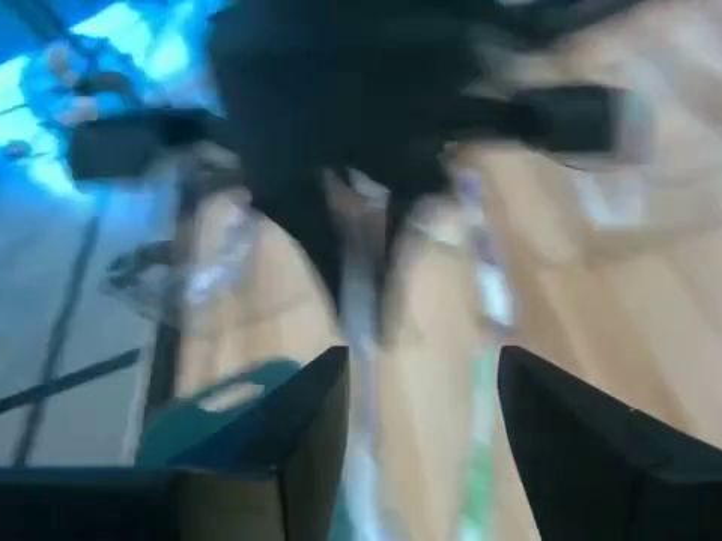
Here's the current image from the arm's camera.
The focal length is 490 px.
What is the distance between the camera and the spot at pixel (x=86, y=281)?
I'd estimate 89.5 inches.
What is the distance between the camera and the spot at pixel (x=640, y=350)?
I'd estimate 12.7 inches.
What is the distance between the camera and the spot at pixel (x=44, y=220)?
I'd estimate 110.9 inches.
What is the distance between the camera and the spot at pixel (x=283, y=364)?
I'd estimate 13.5 inches.
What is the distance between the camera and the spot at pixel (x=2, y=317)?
I'd estimate 94.0 inches.
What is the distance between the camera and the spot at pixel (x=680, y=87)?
I'd estimate 17.2 inches.
